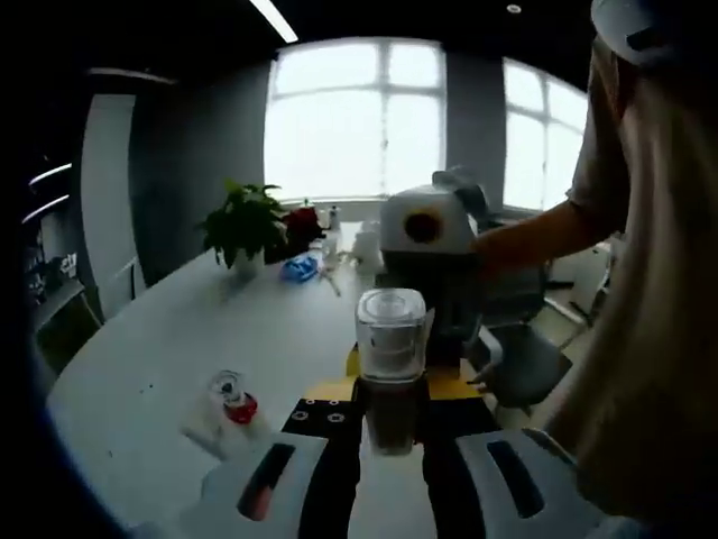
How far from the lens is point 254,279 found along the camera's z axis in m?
0.82

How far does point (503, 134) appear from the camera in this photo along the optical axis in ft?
5.86

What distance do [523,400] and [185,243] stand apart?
3234mm

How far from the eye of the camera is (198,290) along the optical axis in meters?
0.71

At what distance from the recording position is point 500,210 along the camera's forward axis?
2097 mm

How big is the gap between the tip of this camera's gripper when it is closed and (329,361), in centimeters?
37.2

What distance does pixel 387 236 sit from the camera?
0.18 m

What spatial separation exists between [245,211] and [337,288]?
0.46 metres

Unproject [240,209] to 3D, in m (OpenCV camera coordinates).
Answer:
(-0.529, -0.247, 0.746)

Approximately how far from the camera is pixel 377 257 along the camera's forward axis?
2.854 feet

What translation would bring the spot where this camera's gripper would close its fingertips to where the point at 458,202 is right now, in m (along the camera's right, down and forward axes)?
(0.057, -0.102, 0.033)

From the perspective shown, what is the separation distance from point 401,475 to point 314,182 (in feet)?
7.39

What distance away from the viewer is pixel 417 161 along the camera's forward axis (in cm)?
200.3

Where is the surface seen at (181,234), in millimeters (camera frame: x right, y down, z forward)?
(-2346, -486, 1986)

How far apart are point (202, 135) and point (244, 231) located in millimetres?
2135

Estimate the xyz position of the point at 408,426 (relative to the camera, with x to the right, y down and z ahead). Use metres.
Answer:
(0.014, 0.078, 0.105)

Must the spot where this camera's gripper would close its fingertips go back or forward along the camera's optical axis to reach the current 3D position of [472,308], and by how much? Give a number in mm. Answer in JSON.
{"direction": "forward", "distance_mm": 38}

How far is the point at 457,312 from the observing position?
0.519ft

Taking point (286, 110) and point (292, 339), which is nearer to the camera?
point (292, 339)

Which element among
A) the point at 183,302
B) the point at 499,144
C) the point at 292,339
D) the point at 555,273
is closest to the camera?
the point at 292,339

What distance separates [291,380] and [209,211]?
245.1 cm

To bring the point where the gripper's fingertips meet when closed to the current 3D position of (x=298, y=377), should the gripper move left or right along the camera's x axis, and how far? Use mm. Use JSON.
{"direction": "left", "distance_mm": 158}

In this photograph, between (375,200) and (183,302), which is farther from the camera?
(375,200)

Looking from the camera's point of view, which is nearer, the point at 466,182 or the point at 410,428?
the point at 410,428

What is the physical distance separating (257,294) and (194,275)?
0.47 m

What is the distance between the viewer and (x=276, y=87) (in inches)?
63.15

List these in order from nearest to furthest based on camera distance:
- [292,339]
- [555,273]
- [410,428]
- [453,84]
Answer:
[410,428]
[292,339]
[453,84]
[555,273]
